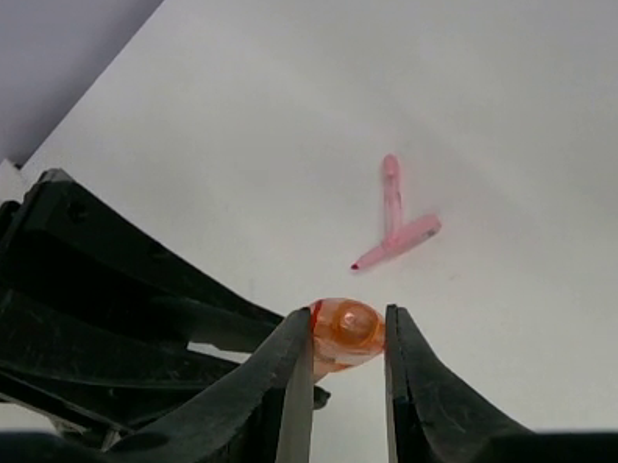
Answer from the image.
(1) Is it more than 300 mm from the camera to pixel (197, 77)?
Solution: yes
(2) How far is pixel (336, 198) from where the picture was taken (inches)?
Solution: 21.2 in
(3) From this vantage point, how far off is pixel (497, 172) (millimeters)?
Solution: 477 mm
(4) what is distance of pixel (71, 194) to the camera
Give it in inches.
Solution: 9.1 in
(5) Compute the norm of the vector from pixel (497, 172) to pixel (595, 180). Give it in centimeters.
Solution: 7.5 cm
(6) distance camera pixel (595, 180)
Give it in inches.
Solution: 17.4 in
